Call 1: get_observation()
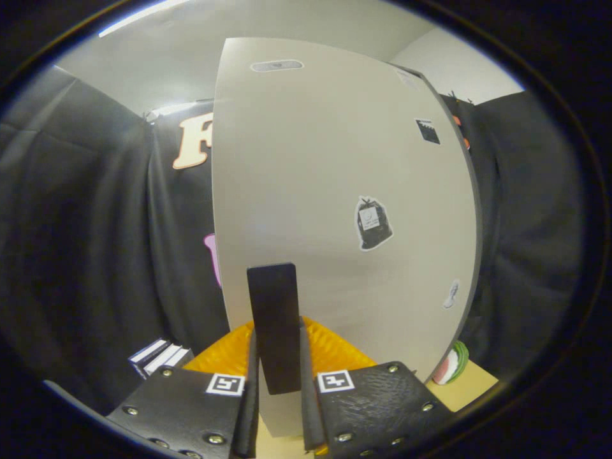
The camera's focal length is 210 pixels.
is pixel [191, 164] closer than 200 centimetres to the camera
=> yes
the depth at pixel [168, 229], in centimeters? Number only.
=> 67.3
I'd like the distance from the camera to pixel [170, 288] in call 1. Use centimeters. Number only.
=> 66.2
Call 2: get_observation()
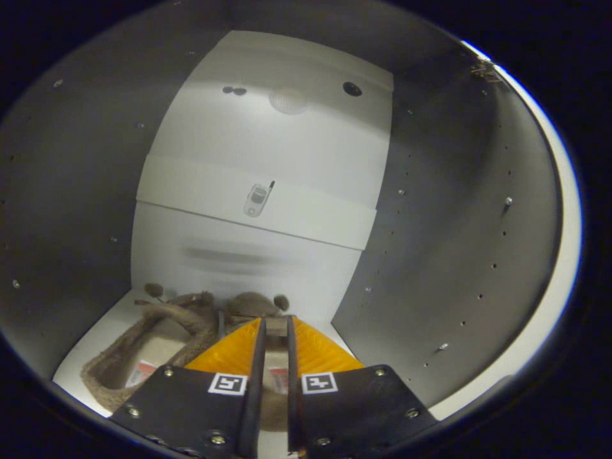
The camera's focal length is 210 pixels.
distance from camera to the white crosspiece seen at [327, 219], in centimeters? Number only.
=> 29.2
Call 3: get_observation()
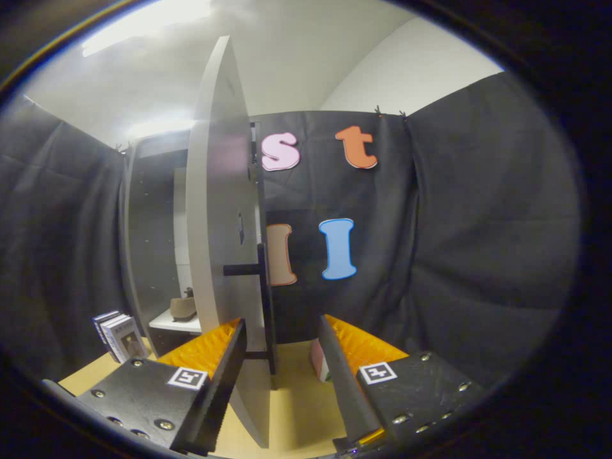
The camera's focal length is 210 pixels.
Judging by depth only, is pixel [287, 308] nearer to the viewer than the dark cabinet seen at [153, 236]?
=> no
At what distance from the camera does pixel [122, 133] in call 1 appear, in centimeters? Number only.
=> 55.5
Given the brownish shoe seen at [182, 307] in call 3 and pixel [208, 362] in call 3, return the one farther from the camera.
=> brownish shoe seen at [182, 307] in call 3
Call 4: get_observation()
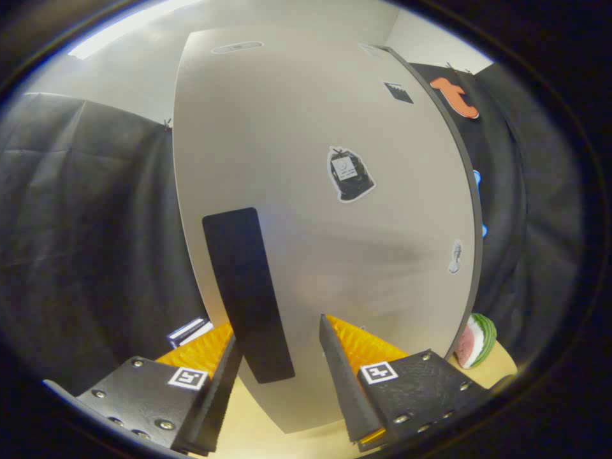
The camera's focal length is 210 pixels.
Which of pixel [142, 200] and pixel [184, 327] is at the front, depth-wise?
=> pixel [184, 327]
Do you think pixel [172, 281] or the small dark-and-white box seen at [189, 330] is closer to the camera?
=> small dark-and-white box seen at [189, 330]
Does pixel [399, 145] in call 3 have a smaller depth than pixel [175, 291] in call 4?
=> no
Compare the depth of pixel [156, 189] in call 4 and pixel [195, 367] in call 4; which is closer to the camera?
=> pixel [195, 367] in call 4
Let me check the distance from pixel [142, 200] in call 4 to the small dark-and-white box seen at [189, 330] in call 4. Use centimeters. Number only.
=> 63.0
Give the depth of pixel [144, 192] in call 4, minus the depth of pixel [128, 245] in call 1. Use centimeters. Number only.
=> 9.6
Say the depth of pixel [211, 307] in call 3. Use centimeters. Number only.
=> 12.4
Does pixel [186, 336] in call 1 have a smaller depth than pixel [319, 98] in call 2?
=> no
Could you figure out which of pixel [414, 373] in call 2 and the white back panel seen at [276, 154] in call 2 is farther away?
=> white back panel seen at [276, 154] in call 2
